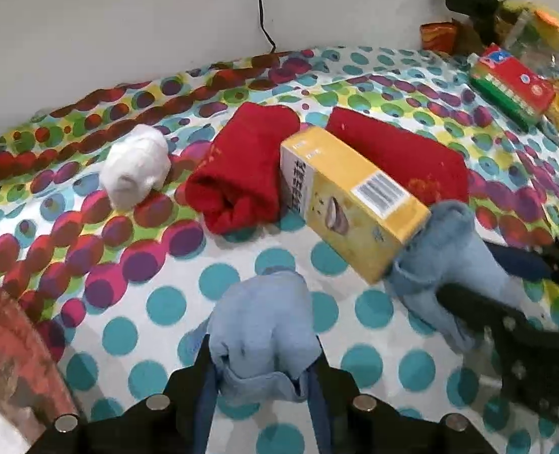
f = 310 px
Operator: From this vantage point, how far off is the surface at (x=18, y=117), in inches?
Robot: It's about 9.1 inches away.
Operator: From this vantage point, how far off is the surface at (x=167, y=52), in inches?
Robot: It's about 10.8 inches away.
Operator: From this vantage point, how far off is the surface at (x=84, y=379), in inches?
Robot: It's about 5.5 inches away.
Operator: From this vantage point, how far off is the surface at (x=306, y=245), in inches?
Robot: It's about 7.6 inches away.
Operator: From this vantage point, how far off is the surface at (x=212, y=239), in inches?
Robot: It's about 7.7 inches away.
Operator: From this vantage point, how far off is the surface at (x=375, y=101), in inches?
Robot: It's about 11.3 inches away.
